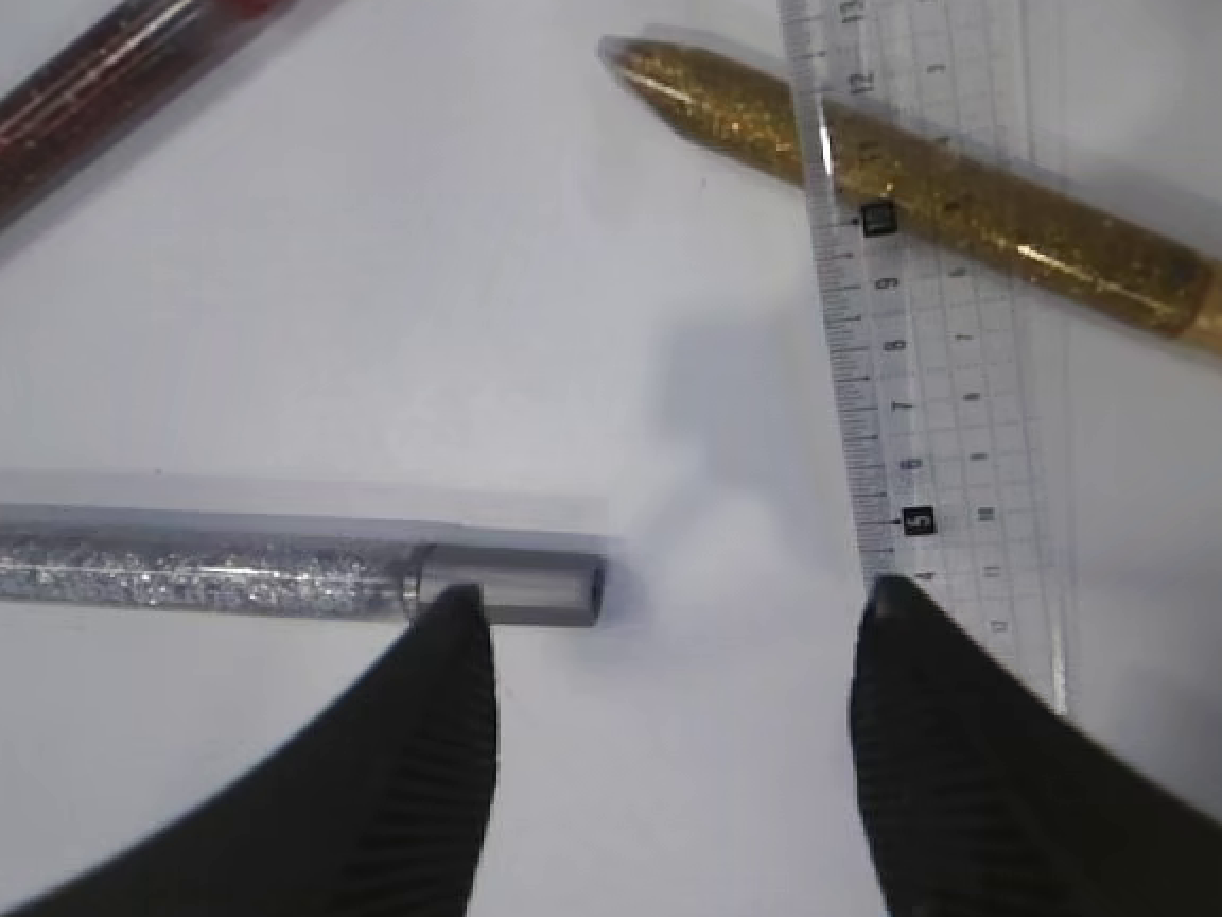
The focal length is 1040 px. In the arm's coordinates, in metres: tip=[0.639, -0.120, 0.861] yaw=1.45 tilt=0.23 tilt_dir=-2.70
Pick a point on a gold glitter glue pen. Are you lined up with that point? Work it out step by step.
Gold glitter glue pen: pixel (930, 198)
Where the gripper would land: (705, 458)
Error right in the picture ≈ 0.035 m
Error up in the picture ≈ 0.046 m
Picture right, in the arm's axes = (cos(yaw), sin(yaw)) = (cos(1.45), sin(1.45)) = (0.121, 0.993)
Picture up, in the arm's axes = (-sin(yaw), cos(yaw)) = (-0.993, 0.121)
Move = error right × picture right + error up × picture up = 0.035 × (0.121, 0.993) + 0.046 × (-0.993, 0.121) = (-0.041, 0.040) m
Goal = tip + move = (0.639, -0.120) + (-0.041, 0.040) = (0.598, -0.080) m
Distance to move = √((-0.041)² + 0.040²) = 0.057 m
Lined up (within 0.02 m)? 0.057 ≥ 0.02, so no
